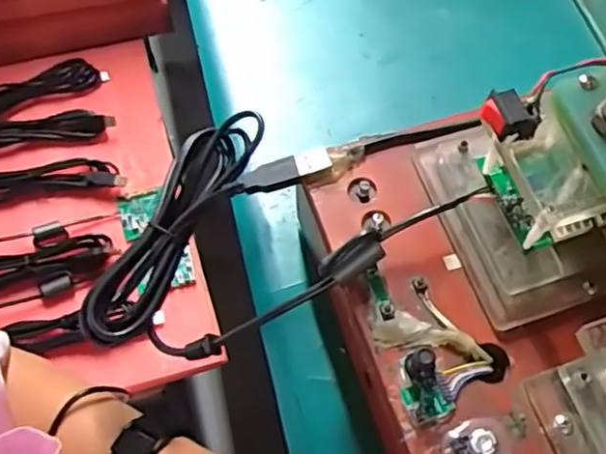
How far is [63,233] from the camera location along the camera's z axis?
710mm

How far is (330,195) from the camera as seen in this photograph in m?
0.363

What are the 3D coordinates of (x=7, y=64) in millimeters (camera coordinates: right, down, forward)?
(-369, -204, 840)

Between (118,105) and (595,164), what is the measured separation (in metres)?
0.639

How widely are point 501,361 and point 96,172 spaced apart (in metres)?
0.536

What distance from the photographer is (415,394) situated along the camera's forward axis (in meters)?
0.305

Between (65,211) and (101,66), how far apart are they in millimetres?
221

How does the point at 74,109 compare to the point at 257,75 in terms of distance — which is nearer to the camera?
the point at 257,75

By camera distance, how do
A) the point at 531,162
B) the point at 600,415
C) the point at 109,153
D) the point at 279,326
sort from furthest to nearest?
the point at 109,153
the point at 279,326
the point at 531,162
the point at 600,415

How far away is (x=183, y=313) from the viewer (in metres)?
0.688

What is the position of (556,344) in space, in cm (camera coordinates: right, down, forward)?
(12.6, 5.8, 31.9)

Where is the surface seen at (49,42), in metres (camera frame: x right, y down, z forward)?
(-0.317, -0.231, 0.840)

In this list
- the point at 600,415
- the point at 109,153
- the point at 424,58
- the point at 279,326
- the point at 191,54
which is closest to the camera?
the point at 600,415

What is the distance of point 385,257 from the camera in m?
0.339

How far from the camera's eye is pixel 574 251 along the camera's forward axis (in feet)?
1.047

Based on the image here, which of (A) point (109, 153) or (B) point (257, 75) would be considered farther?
(A) point (109, 153)

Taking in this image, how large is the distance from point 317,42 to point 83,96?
393 millimetres

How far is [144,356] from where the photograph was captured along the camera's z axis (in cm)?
65.4

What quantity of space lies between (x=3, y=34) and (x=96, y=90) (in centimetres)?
13.1

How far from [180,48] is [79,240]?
818 mm

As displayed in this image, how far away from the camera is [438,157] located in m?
0.357

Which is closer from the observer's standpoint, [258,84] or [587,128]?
[587,128]

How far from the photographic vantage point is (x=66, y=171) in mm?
731
